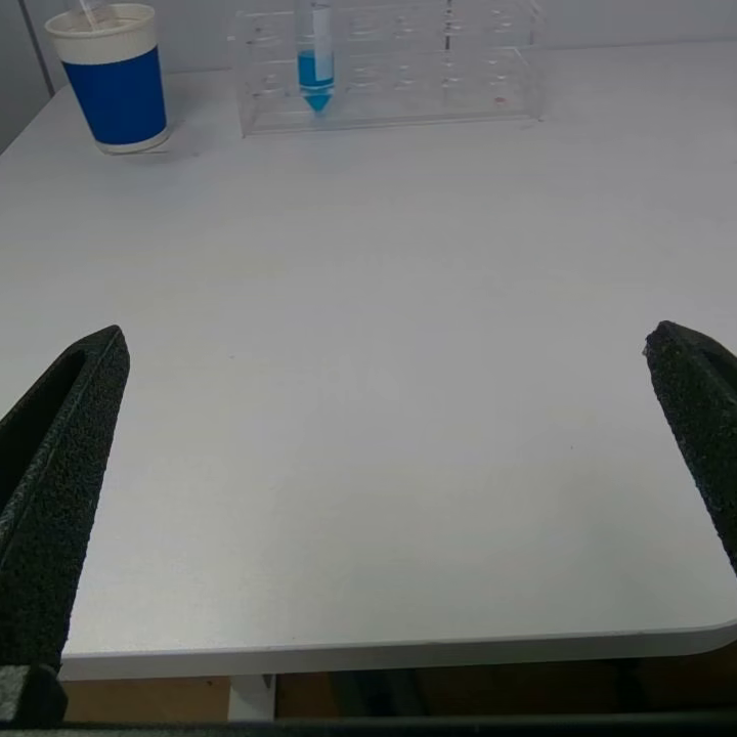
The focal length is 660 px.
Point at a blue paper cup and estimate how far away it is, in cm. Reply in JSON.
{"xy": [106, 54], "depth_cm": 46.5}
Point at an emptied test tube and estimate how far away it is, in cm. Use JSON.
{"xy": [315, 59], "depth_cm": 51.1}
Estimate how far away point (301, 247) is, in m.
0.398
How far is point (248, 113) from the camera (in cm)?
53.3
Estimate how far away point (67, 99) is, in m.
0.633
